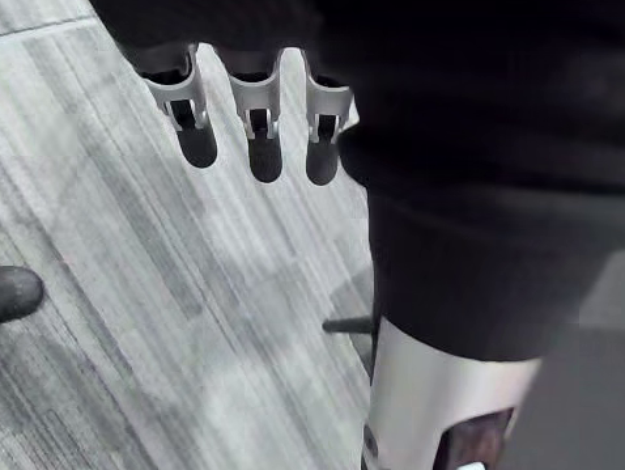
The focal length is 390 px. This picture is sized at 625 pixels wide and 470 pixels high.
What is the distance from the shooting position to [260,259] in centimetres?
71.0

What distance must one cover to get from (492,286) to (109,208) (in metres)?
0.634

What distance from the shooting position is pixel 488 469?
0.280 ft

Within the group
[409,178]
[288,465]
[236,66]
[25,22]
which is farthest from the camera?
[288,465]

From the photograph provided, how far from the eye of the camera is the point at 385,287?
0.239 ft

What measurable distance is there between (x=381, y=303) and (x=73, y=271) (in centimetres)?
60.2

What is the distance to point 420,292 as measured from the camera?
2.61 inches

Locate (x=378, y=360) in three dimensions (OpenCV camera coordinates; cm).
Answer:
(1.4, 2.6, 8.0)

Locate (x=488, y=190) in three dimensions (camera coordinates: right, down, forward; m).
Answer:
(0.024, -0.006, 0.052)

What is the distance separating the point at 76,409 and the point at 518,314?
637 millimetres

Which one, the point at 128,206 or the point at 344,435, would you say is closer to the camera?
the point at 128,206

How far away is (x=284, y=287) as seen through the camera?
729mm

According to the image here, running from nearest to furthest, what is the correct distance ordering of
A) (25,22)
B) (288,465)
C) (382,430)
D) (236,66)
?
(382,430) < (236,66) < (25,22) < (288,465)

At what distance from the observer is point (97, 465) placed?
550 mm

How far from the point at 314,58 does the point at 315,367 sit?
2.393ft

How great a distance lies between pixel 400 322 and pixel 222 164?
66.4cm

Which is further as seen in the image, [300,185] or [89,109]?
[300,185]

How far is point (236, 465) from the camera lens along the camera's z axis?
0.645m

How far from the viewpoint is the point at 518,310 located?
60mm

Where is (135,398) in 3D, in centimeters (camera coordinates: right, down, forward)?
(-25.3, 23.5, 58.4)

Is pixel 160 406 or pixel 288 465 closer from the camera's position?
pixel 160 406

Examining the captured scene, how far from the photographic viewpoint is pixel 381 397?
0.260 feet
